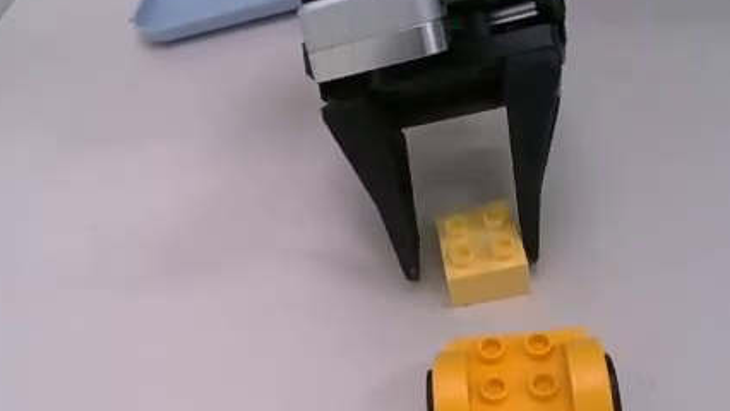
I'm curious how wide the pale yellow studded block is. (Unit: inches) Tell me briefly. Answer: Looks like 1.2 inches.
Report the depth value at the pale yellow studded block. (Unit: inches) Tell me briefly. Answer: Around 10.6 inches.
